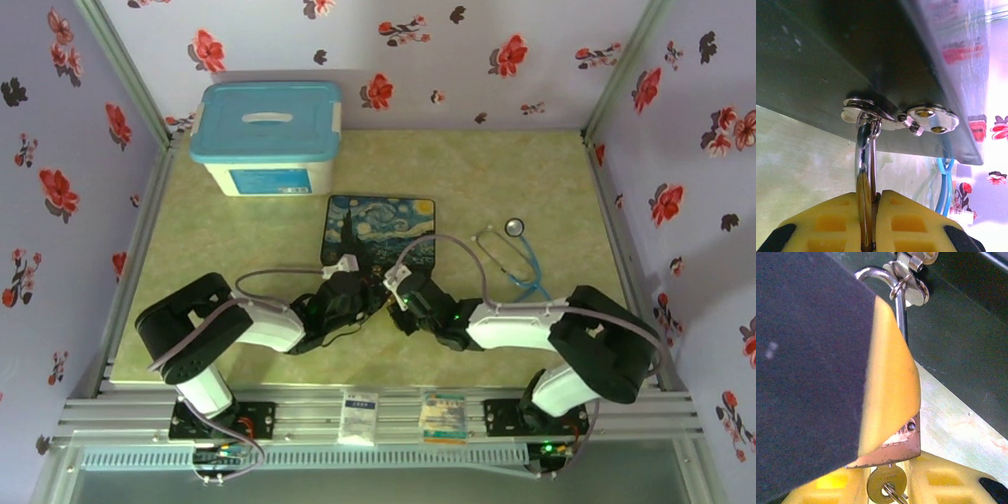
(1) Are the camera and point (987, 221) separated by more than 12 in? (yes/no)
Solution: yes
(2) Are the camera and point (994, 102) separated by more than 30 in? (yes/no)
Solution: no
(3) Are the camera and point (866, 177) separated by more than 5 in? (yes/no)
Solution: no
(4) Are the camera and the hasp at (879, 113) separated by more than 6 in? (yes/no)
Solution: no
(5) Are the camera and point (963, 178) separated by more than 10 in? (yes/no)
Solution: yes
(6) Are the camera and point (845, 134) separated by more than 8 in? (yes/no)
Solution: no
